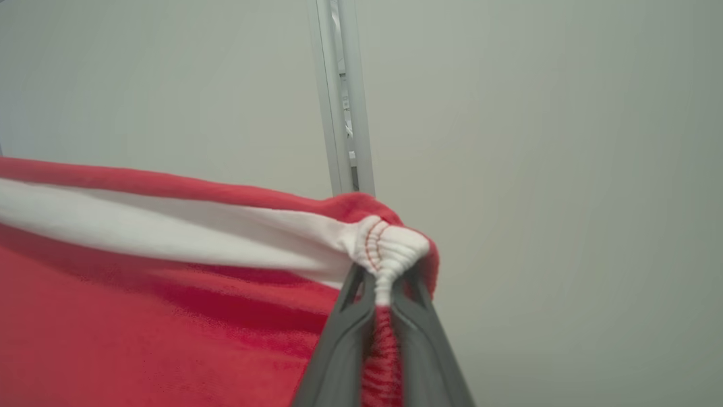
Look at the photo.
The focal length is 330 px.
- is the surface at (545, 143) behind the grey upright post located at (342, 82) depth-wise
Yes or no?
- No
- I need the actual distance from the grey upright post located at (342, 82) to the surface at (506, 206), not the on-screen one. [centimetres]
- It's about 34.0 centimetres.
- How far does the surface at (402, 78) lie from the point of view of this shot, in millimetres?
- It's about 538 millimetres away.
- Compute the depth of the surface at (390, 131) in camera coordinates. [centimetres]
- Close to 55.9 centimetres.
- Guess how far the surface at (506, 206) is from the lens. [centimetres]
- Estimated at 51.5 centimetres.
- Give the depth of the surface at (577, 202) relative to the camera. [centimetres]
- The camera is 47.9 centimetres from the surface at (577, 202).
